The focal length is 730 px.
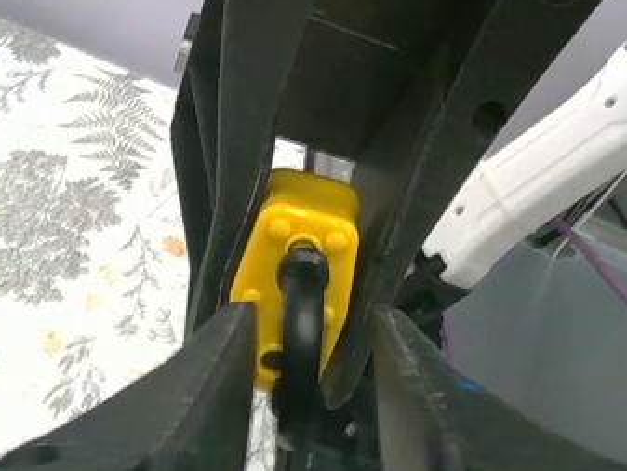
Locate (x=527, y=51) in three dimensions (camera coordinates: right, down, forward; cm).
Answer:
(4.7, -4.0, 15.8)

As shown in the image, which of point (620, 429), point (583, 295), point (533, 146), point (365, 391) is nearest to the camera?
point (533, 146)

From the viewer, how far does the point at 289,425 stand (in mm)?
129

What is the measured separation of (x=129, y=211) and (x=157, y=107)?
14.1cm

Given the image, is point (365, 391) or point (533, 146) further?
point (365, 391)

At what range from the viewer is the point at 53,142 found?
626 mm

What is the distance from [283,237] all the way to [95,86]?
587 mm

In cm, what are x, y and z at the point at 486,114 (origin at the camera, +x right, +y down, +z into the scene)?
(4.0, -2.8, 16.6)

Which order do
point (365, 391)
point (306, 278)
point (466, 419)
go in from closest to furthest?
point (466, 419), point (306, 278), point (365, 391)

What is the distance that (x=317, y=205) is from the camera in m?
0.161

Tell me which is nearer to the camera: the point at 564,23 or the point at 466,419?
the point at 466,419

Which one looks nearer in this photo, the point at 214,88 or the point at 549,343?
the point at 214,88

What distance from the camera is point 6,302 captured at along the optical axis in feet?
1.693

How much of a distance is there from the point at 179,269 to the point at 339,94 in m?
0.425

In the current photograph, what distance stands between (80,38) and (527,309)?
0.547 meters

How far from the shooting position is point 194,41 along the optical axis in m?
0.190

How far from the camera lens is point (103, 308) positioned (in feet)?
1.800

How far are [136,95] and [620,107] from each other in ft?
1.476

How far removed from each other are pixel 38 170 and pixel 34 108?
72mm

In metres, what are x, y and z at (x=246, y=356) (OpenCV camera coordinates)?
(-0.012, 0.021, 0.127)

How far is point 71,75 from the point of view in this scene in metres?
0.687

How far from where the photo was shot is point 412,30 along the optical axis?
179mm

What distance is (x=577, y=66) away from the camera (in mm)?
741
